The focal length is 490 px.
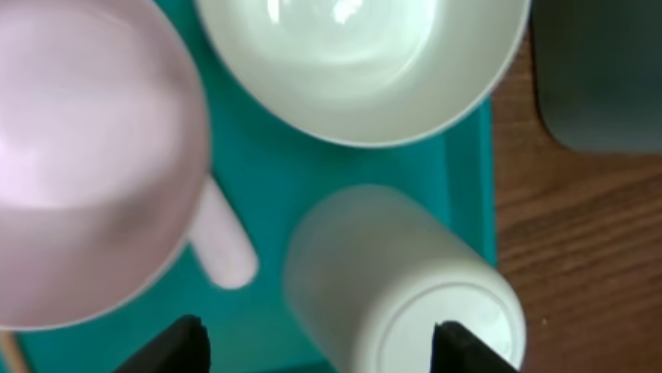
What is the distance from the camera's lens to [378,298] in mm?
144

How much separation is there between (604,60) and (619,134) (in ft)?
0.103

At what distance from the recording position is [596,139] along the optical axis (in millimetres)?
219

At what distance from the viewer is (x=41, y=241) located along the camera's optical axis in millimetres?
177

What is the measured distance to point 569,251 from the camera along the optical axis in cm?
25.7

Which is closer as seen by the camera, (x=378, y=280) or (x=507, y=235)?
(x=378, y=280)

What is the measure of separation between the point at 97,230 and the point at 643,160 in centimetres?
26.5

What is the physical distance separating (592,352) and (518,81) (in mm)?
153

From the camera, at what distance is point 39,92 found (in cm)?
18.0

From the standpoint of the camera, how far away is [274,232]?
0.216 meters

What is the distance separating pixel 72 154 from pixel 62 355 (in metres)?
0.086

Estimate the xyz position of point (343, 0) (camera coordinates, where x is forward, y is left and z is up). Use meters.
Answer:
(0.205, -0.005, 0.079)

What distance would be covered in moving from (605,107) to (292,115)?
0.433ft

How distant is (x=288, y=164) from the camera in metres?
0.212

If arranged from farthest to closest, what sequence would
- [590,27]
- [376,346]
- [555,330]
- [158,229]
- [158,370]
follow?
1. [555,330]
2. [590,27]
3. [158,229]
4. [376,346]
5. [158,370]

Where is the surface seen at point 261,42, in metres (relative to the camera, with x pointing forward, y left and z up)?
(0.196, 0.029, 0.059)

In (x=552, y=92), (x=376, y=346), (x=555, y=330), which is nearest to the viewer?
(x=376, y=346)

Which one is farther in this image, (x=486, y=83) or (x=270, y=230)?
(x=270, y=230)

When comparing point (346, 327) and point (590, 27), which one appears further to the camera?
point (590, 27)

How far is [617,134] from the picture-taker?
0.205 metres

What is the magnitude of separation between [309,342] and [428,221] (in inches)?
3.40

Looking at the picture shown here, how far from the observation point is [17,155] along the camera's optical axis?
0.180 metres

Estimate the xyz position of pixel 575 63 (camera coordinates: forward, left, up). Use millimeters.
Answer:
(213, -107, 54)
